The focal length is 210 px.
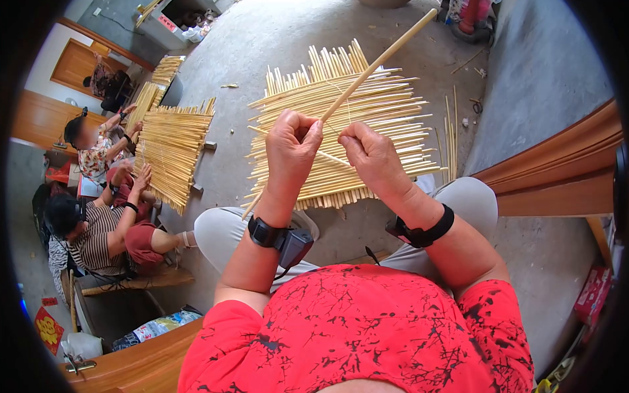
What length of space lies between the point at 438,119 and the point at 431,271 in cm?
67.8

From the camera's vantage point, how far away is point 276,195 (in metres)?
0.26

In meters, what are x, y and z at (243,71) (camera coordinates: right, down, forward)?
(-0.437, -0.761, 1.021)

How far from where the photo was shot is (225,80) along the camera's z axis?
105.7 cm

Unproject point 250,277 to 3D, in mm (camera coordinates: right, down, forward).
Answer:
(-99, 126, 287)

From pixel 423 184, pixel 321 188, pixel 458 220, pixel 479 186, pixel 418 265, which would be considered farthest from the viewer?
pixel 423 184

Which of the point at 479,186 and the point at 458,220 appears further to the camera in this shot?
the point at 479,186

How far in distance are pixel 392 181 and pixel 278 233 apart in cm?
16.9

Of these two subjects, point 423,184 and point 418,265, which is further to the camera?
point 423,184

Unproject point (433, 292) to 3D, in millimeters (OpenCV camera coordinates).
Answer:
(156, 127, 212)

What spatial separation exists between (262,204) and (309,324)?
16.9 cm

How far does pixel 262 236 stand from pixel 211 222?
20.2cm

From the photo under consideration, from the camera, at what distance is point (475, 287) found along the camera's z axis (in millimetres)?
208

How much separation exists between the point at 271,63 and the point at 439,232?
1.17 metres

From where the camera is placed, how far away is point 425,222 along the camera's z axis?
0.23m

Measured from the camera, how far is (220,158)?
3.275 ft

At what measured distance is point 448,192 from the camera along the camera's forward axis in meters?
0.32

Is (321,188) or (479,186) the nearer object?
(479,186)

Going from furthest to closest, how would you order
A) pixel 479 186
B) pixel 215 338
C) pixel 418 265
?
pixel 418 265 → pixel 479 186 → pixel 215 338

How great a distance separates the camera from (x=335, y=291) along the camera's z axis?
0.23m

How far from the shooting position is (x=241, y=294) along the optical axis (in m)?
0.28

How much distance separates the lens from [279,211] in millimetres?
270

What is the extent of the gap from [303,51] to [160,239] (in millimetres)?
1172
